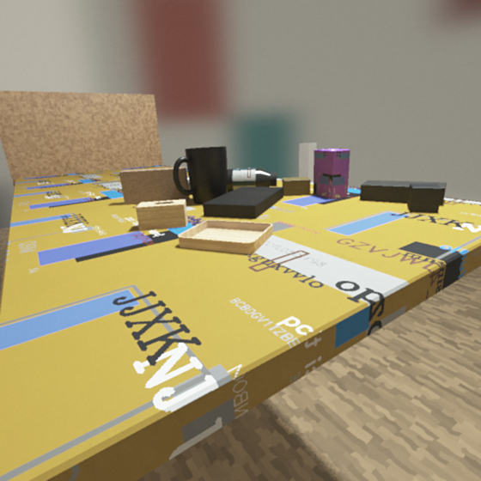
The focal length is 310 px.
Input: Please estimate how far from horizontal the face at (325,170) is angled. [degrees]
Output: 90
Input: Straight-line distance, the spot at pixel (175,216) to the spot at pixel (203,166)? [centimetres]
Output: 15.2
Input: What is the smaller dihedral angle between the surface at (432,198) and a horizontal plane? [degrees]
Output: 90
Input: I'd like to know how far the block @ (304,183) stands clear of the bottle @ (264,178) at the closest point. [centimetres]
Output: 1.7
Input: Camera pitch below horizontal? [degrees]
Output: 18
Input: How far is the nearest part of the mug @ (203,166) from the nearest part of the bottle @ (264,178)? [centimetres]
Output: 3.9
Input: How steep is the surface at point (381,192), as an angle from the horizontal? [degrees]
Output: 90
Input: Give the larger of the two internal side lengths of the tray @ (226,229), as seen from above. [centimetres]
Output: 8.9
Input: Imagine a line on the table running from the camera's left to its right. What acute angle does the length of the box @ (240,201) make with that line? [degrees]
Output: 68
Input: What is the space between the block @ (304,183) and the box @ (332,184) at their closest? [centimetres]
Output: 0.7
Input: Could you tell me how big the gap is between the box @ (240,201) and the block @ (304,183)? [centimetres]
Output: 1.3
